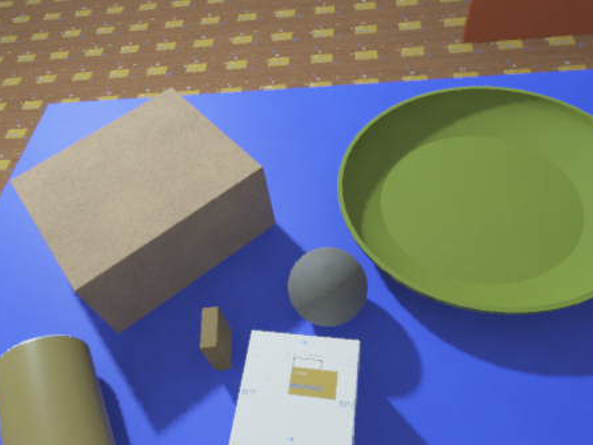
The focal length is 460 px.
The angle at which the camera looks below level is 52°.
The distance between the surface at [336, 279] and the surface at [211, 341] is 109 mm.
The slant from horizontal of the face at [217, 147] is 0°.
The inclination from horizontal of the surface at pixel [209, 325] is 1°.
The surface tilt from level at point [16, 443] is 19°.
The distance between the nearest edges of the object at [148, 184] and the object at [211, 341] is 62 mm.
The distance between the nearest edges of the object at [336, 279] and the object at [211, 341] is 58 mm.
